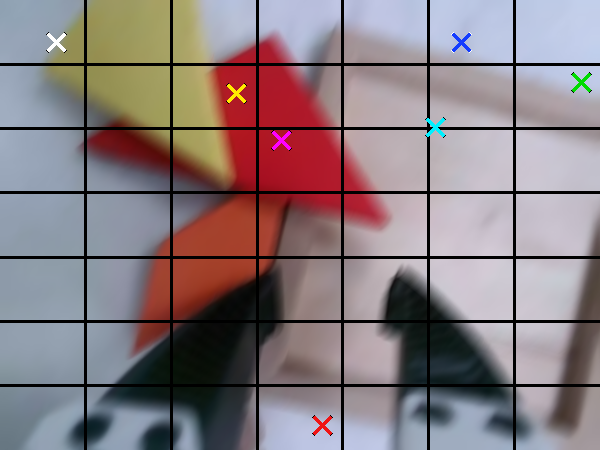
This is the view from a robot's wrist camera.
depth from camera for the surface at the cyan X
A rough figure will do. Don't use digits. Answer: fifteen centimetres
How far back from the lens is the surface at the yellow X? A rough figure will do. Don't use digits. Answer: thirteen centimetres
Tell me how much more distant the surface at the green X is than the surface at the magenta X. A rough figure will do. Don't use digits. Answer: two centimetres
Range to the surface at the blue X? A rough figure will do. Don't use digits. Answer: fifteen centimetres
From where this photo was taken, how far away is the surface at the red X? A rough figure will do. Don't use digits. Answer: fourteen centimetres
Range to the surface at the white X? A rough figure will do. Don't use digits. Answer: fourteen centimetres
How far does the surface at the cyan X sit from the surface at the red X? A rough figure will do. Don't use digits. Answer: eleven centimetres
